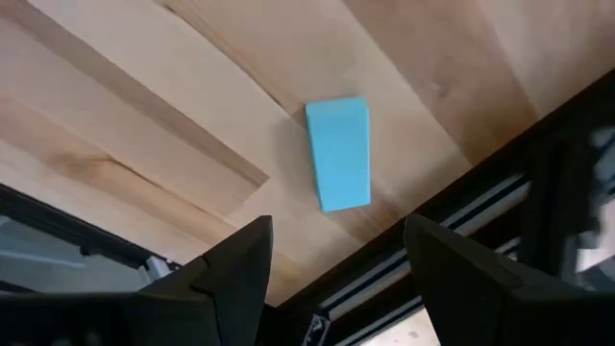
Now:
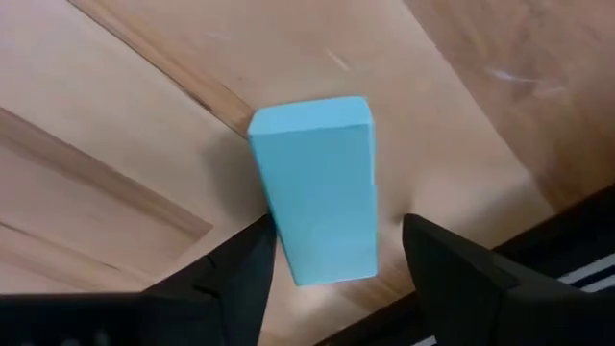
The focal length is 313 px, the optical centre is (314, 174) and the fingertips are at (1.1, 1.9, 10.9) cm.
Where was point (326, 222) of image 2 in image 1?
[342, 166]
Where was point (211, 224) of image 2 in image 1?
[269, 175]
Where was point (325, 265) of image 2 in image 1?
[340, 196]
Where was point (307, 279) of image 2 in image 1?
[328, 205]
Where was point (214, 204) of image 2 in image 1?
[273, 161]
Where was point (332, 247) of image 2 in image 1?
[344, 183]
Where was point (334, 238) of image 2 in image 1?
[346, 177]
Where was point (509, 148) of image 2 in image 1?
[443, 129]
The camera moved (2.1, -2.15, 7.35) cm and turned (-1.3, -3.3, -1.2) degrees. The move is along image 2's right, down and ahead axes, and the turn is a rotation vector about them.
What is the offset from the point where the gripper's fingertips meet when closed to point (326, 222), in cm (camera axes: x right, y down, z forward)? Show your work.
In image 1: (342, 166)
Lens distortion: small
With the camera's turn undone = (342, 166) rotated by (1.3, 3.3, 1.2) degrees = (361, 160)
Disparity in y = 160 − 222 = -62 px
Pixels from centre = 160 − 174 = -14 px
Depth = (focal length × move down − pixels from centre × move ahead) ÷ disparity = (313 × (-2.15) − (-14) × 7.35) ÷ (-62) = (-672.95 − (-102.9)) ÷ (-62) = -570.05 ÷ (-62) = 9.2 cm
Right of the camera = (x − centre x) × depth ÷ focal length = (326 − 314) × 9.2 ÷ 313 = 0.4 cm
Down from the camera = (y − centre y) × depth ÷ focal length = (222 − 174) × 9.2 ÷ 313 = 1.4 cm
Offset = (right, down, depth) − fingertips = (0.4, 1.4, 9.2) − (1.1, 1.9, 10.9) = (-0.7, -0.5, -1.7) cm
Between the fingers? maybe
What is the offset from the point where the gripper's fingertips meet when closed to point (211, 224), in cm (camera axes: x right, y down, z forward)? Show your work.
In image 1: (269, 175)
Lens distortion: small
With the camera's turn undone = (269, 175) rotated by (1.3, 3.3, 1.2) degrees = (287, 167)
Disparity in x = 287 − 211 = 76 px
Pixels from centre = 287 − 314 = -27 px
Depth = (focal length × move right − pixels from centre × move ahead) ÷ disparity = (313 × 2.1 − (-27) × 7.35) ÷ 76 = (657.3 − (-198.45)) ÷ 76 = 855.75 ÷ 76 = 11.3 cm
Right of the camera = (x − centre x) × depth ÷ focal length = (211 − 314) × 11.3 ÷ 313 = -3.7 cm
Down from the camera = (y − centre y) × depth ÷ focal length = (224 − 174) × 11.3 ÷ 313 = 1.8 cm
Offset = (right, down, depth) − fingertips = (-3.7, 1.8, 11.3) − (1.1, 1.9, 10.9) = (-4.8, -0.1, 0.4) cm
Between the fingers? maybe
